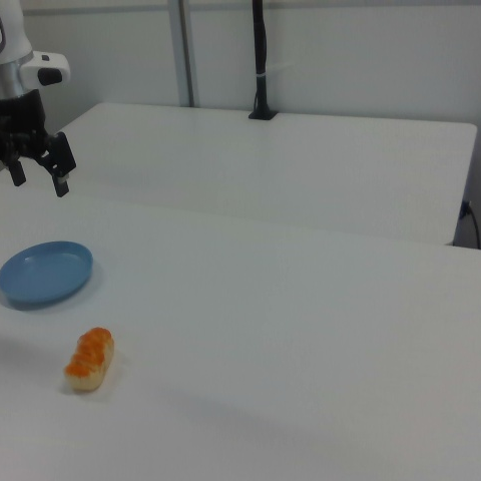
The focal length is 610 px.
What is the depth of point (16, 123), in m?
0.87
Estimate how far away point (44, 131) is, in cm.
89.7
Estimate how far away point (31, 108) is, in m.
0.87
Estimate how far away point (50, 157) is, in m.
0.91
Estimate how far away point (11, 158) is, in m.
0.95
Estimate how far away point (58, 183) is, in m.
0.93
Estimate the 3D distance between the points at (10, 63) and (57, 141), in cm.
12.6
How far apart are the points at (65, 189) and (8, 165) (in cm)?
10.7
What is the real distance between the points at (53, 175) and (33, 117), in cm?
9.2
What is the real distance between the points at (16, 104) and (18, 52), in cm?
7.2
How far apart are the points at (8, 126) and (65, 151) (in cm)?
8.7
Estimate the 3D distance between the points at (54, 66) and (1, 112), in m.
0.10
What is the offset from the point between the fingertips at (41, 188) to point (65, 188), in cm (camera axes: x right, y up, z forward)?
4.4, -0.3, -3.4
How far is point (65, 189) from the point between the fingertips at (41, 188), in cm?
5.7
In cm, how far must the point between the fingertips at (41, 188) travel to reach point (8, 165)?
6.2
